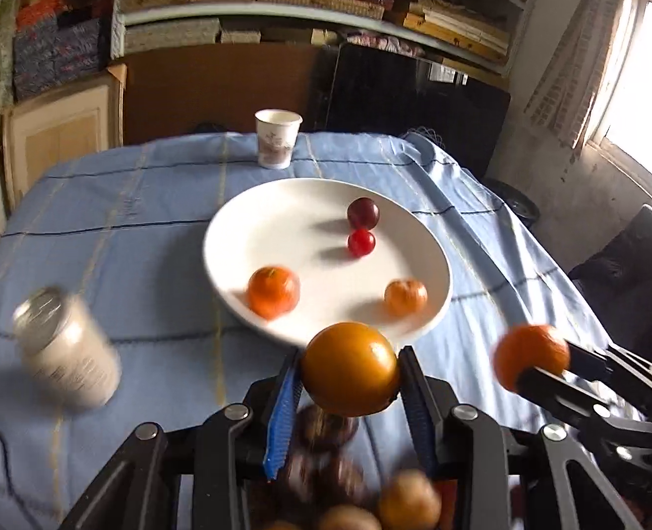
Prompt: what depth is point (238, 383) at
Response: about 22.3 centimetres

Prompt: what depth is the round table seen at (106, 231) at
Response: about 31.6 centimetres

Prompt: what depth is the smooth amber-yellow fruit seen at (349, 367) at
Response: about 10.0 centimetres

Prompt: what depth is the small tangerine seen at (273, 291) at
Response: about 24.2 centimetres

Prompt: what depth is the cherry tomato seen at (361, 243) at
Response: about 32.9 centimetres

Prompt: what depth is the dark plum seen at (363, 213) at
Response: about 35.8 centimetres

Prompt: Order point (256, 344) and point (505, 327) by distance to the camera: which is closest?
Response: point (256, 344)

